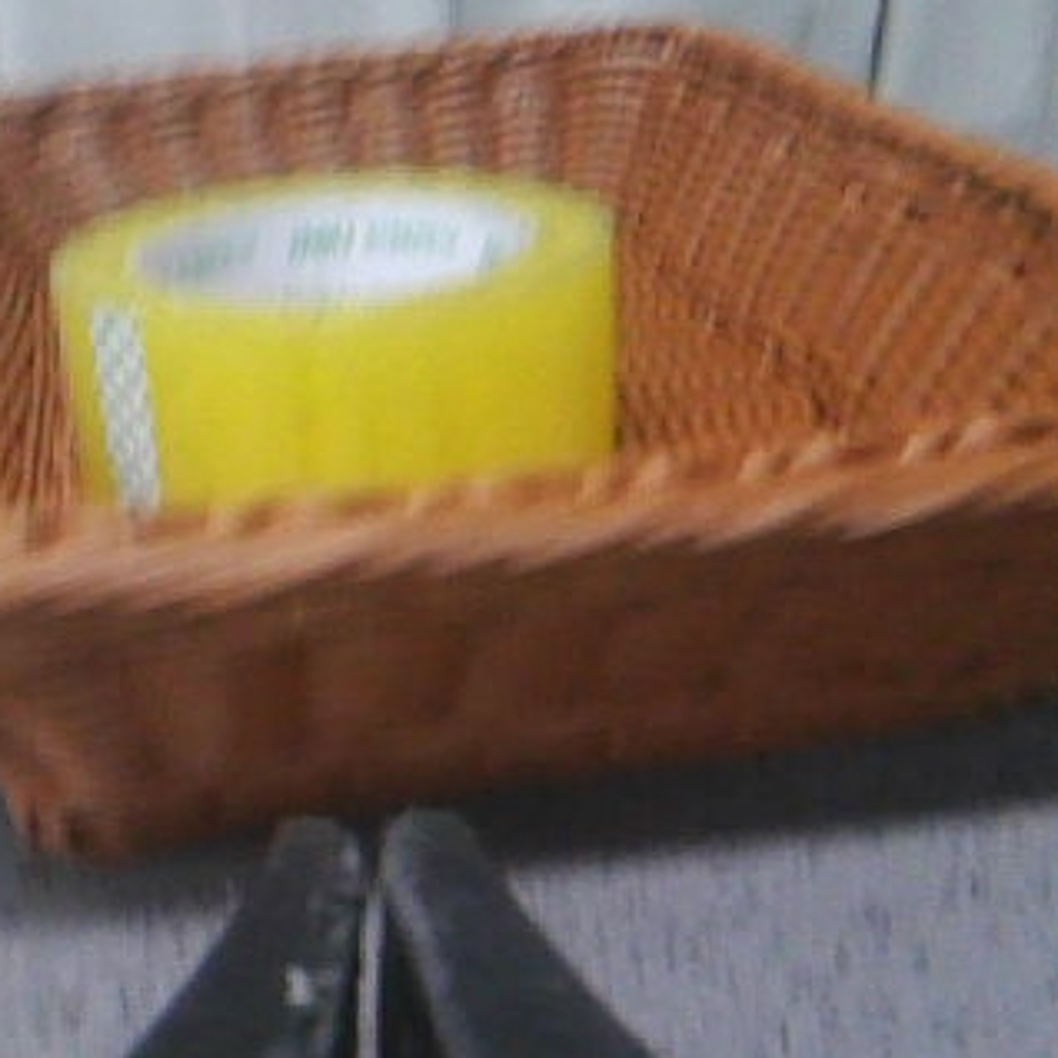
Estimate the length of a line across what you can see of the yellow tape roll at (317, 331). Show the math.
True span ≈ 10.1 cm
Opposite edges: (66, 356), (613, 307)
Apparent span = √((613 - 66)² + (356 - 307)²) = 549 px
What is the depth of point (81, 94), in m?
0.478
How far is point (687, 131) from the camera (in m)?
0.467
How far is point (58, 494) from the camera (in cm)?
34.6
